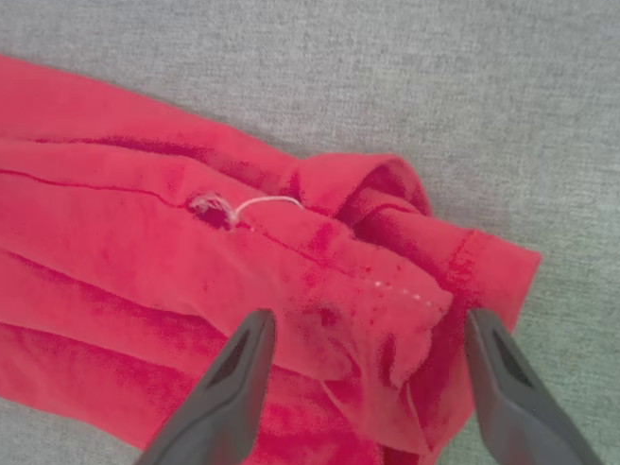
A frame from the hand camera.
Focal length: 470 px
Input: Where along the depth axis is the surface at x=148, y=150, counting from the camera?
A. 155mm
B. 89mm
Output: A. 155mm
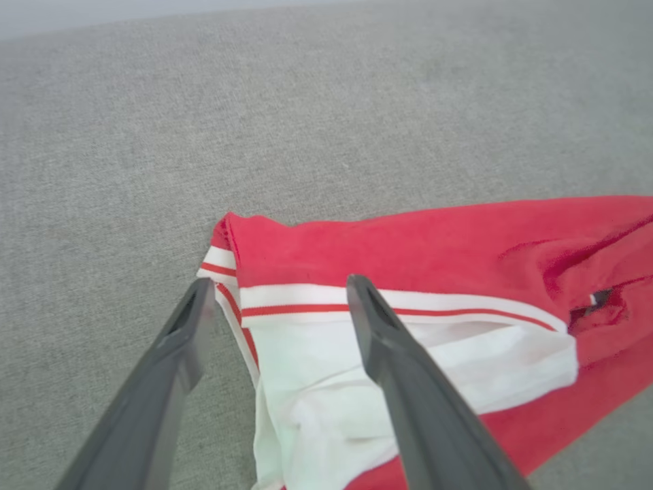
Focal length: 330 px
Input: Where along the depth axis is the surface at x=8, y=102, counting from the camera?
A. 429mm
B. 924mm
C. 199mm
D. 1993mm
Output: C. 199mm
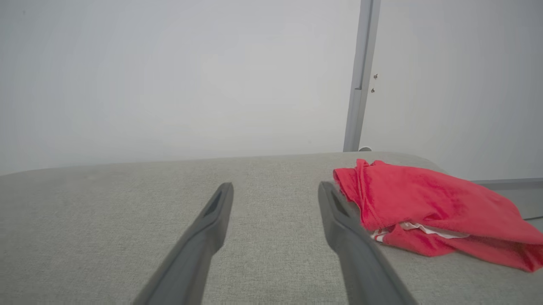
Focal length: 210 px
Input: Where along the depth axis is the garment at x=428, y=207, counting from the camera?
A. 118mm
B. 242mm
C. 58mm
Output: B. 242mm
